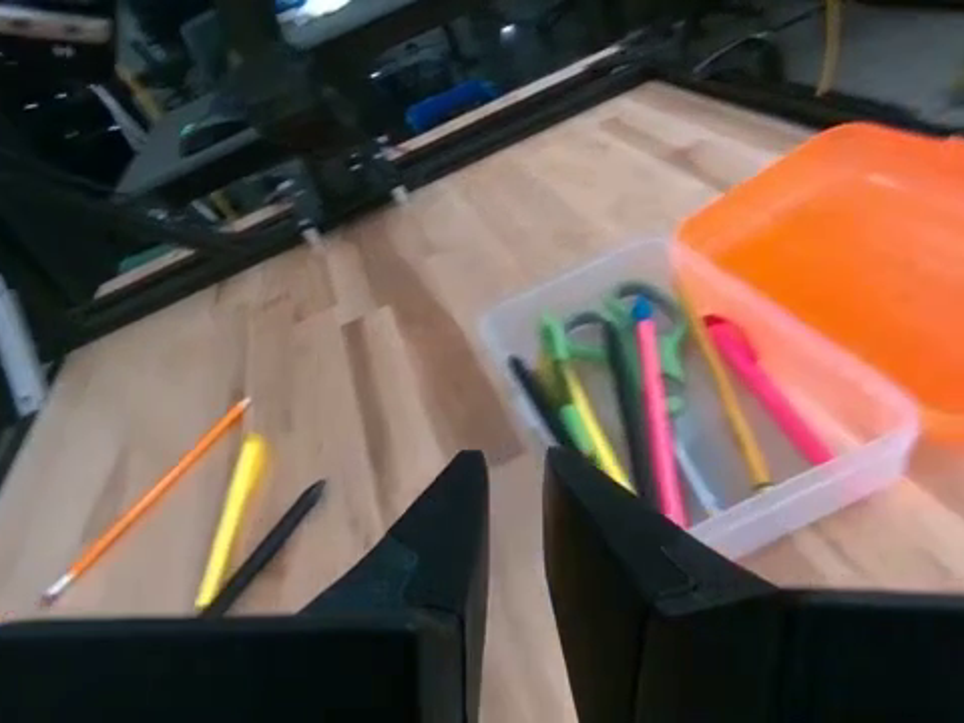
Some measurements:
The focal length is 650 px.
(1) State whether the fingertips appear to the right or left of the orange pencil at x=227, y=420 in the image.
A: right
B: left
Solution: A
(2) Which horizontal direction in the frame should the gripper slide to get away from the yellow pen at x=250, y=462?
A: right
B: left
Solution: A
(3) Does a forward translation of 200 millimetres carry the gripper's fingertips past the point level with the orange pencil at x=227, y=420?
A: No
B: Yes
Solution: A
